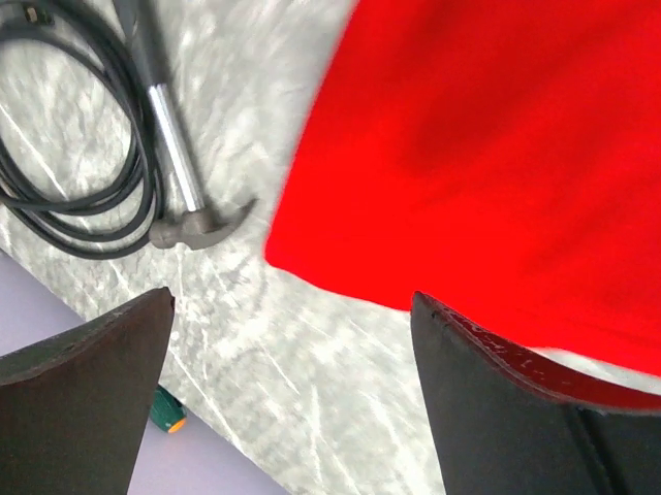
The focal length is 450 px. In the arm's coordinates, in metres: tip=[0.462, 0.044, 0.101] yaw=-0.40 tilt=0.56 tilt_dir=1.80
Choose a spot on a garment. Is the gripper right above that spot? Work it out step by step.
Garment: pixel (517, 183)
Going straight down, the gripper lands at: (356, 218)
Gap right in the picture ≈ 0.069 m
Gap up in the picture ≈ 0.026 m
Picture right, in the arm's axes = (cos(yaw), sin(yaw)) = (cos(-0.40), sin(-0.40)) = (0.921, -0.389)
Picture up, in the arm's axes = (-sin(yaw), cos(yaw)) = (0.389, 0.921)
Move = gap right × picture right + gap up × picture up = 0.069 × (0.921, -0.389) + 0.026 × (0.389, 0.921) = (0.074, -0.003) m
New position = tip + move = (0.462, 0.044) + (0.074, -0.003) = (0.536, 0.041) m
Length of the move = √(0.074² + (-0.003)²) = 0.074 m
Lined up (within 0.02 m)? 0.074 ≥ 0.02, so no
